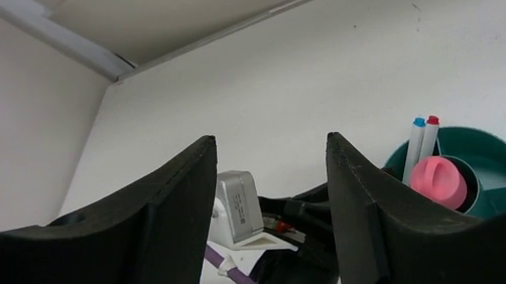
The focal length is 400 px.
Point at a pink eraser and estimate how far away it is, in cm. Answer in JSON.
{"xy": [436, 178], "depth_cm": 33.0}
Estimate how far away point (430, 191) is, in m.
0.329
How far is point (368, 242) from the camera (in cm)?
7.4
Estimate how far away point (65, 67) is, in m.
1.021
